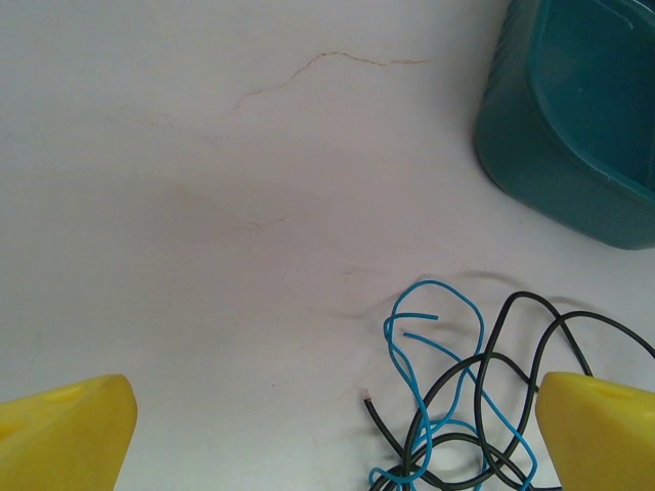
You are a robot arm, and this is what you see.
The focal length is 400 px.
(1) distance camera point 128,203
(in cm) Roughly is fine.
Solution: Around 18 centimeters.
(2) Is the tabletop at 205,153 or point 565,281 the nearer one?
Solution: The tabletop at 205,153.
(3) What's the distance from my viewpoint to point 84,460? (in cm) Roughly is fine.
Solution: Around 8 centimeters.
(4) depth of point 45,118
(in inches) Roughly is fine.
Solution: Around 7 inches.
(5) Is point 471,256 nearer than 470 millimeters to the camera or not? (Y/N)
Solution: Y.
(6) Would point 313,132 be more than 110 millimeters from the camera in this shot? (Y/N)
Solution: Y.
